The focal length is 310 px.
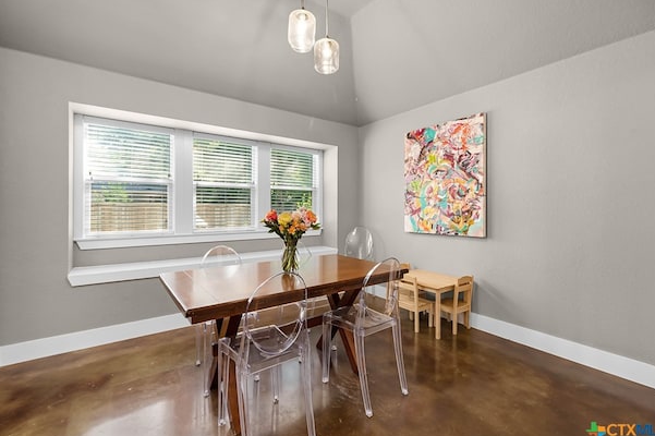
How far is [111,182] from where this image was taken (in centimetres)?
322

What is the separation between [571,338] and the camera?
2605 millimetres

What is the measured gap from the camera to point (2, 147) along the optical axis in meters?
2.51

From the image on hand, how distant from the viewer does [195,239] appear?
3.69 m

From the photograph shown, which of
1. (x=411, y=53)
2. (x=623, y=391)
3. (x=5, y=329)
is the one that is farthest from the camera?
(x=411, y=53)

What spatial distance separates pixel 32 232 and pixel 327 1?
3.33 m

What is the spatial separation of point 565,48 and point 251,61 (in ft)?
9.47

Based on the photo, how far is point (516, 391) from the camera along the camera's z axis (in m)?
2.14

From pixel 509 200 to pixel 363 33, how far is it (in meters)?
2.32

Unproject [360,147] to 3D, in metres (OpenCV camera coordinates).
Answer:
(0.51, -1.09, 4.76)

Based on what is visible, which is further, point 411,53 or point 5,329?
point 411,53

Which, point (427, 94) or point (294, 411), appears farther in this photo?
point (427, 94)

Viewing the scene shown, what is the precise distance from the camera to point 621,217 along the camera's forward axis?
2347 mm

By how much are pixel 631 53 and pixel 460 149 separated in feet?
4.69

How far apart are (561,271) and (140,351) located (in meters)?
3.82

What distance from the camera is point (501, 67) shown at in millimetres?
2923

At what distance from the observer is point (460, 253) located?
3.43m

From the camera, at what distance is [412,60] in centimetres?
334

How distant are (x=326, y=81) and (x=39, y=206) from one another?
10.3 feet

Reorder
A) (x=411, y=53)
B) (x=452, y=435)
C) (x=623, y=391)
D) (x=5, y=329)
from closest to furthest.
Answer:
1. (x=452, y=435)
2. (x=623, y=391)
3. (x=5, y=329)
4. (x=411, y=53)

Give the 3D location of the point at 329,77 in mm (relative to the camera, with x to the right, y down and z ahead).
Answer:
(31, -1725, 3798)

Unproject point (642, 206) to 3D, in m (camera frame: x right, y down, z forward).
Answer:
(2.35, -0.08, 2.25)

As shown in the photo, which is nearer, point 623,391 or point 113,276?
point 623,391
